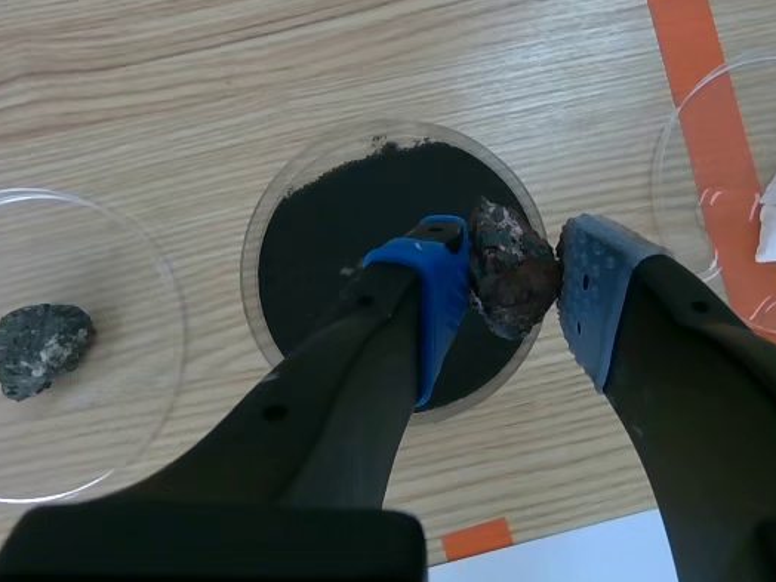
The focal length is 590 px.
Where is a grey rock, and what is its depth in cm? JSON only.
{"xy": [37, 347], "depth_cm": 16.2}
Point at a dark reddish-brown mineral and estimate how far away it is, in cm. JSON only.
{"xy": [513, 268], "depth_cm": 13.9}
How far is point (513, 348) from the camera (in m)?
0.182
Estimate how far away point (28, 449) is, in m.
0.174
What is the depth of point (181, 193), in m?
0.186
